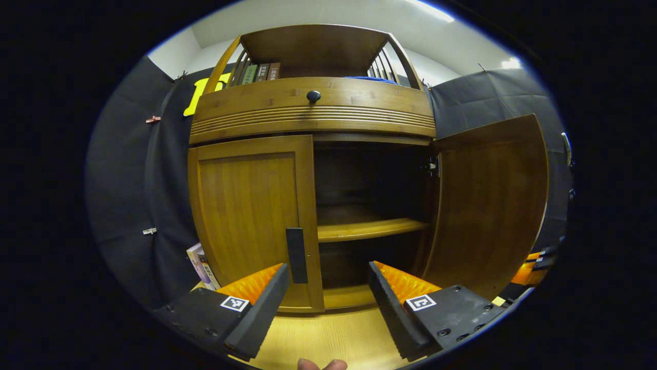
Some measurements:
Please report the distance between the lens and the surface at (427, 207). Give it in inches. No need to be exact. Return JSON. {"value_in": 13}
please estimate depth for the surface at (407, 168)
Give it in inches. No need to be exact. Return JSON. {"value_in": 17}
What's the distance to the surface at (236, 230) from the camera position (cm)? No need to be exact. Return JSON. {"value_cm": 31}
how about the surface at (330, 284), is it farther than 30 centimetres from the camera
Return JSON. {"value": true}
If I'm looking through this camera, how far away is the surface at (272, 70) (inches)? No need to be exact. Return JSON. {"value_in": 18}
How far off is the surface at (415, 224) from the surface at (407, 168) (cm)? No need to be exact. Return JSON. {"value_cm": 19}
